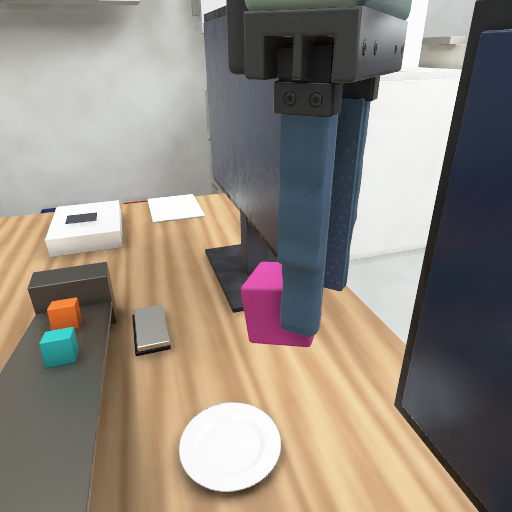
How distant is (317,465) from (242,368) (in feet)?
0.654

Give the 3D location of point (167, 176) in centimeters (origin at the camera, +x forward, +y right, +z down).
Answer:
(302.3, -66.7, -59.9)

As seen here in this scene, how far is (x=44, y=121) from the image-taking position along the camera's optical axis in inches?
103.28

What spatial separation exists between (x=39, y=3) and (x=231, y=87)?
2.161 m

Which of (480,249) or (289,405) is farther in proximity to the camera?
(289,405)

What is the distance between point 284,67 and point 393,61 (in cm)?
5.7

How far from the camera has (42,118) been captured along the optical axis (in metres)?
2.612

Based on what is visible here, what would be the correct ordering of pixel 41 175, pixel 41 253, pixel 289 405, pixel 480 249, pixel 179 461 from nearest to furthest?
pixel 480 249 < pixel 179 461 < pixel 289 405 < pixel 41 253 < pixel 41 175

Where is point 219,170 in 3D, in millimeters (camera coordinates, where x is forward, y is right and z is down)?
(1013, -92, -216)

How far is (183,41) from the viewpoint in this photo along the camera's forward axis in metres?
2.668

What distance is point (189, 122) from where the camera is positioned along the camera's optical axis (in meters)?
2.903

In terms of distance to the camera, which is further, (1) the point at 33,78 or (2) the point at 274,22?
(1) the point at 33,78

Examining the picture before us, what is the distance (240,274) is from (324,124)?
77.6cm

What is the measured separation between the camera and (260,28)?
0.417ft

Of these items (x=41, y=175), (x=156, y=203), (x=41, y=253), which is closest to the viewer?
(x=41, y=253)

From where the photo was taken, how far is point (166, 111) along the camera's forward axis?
111.17 inches

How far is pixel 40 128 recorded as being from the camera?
103.68 inches

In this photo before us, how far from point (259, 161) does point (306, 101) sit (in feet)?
1.853

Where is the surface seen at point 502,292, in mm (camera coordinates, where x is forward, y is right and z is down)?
(255, 157, 23)

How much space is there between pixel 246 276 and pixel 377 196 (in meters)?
1.736

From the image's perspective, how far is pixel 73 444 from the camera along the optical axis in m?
0.372

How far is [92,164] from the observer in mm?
2826

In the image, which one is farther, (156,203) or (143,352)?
(156,203)
